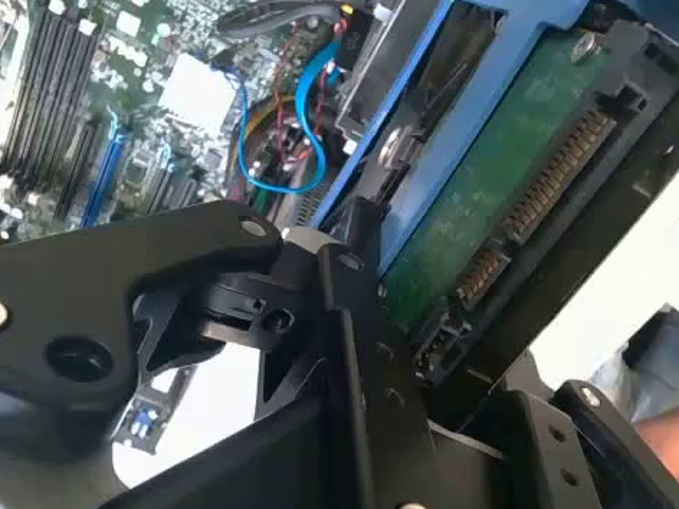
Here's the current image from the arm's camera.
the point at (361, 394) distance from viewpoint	7.9 cm
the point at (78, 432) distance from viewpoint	6.6 cm
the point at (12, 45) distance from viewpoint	41.5 cm
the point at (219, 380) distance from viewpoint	52.0 cm
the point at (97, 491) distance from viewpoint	6.7 cm
